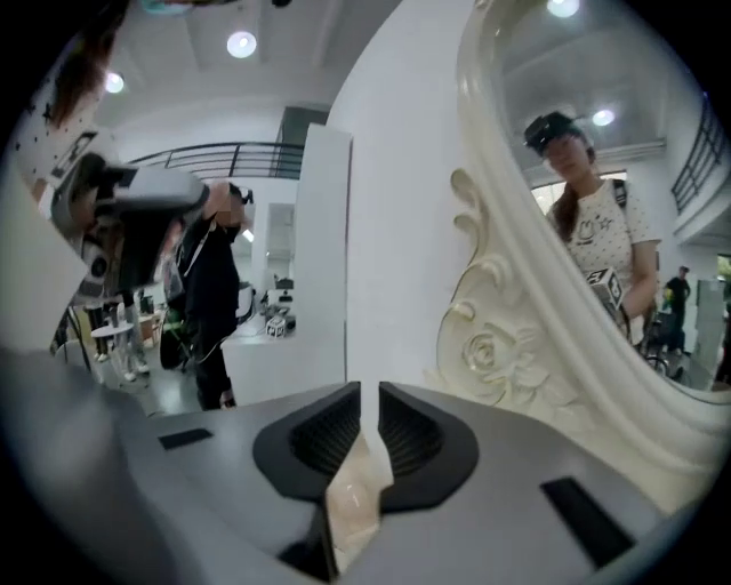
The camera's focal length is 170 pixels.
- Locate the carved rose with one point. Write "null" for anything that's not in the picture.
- <498, 354>
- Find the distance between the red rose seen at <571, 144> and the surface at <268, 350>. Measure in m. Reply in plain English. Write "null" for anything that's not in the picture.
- null
